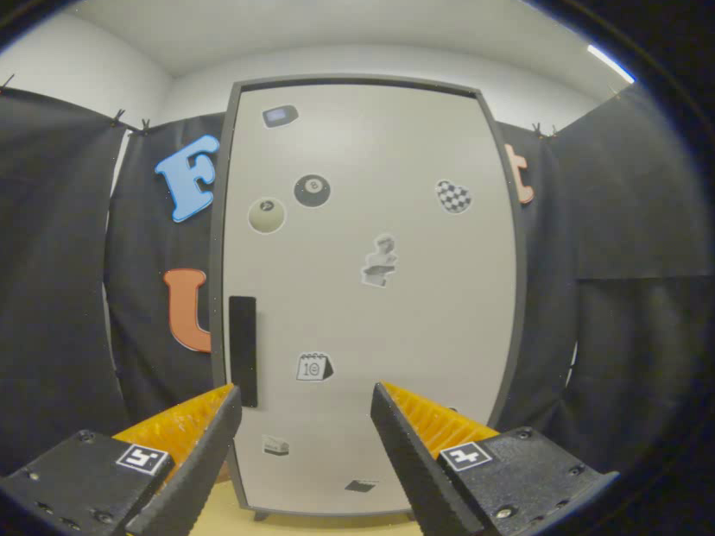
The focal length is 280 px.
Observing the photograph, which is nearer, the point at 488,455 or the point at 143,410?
the point at 488,455

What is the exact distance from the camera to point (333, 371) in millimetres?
300

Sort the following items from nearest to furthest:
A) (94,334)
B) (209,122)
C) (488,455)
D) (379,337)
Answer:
(488,455), (379,337), (94,334), (209,122)

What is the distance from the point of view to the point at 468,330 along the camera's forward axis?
0.313 metres

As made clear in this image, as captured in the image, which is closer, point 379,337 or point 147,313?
point 379,337

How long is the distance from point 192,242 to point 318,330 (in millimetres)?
722

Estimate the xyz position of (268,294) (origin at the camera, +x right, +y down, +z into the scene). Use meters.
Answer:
(-0.098, 0.034, 0.302)

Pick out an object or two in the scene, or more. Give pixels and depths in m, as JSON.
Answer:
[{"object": "shoe cabinet", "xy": [371, 310], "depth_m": 0.308}]

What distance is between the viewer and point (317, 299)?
30.5 centimetres

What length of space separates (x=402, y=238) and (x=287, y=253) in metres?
0.131

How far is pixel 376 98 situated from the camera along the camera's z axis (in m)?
0.339

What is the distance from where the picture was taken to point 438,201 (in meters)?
0.323

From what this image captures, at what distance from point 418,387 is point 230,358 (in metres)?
0.227

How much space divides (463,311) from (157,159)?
3.834ft

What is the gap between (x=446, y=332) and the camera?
31.1 centimetres

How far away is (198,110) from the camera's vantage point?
1.229 m

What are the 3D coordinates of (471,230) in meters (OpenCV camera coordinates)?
(0.139, -0.052, 0.322)

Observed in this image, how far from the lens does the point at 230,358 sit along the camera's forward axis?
0.284 metres
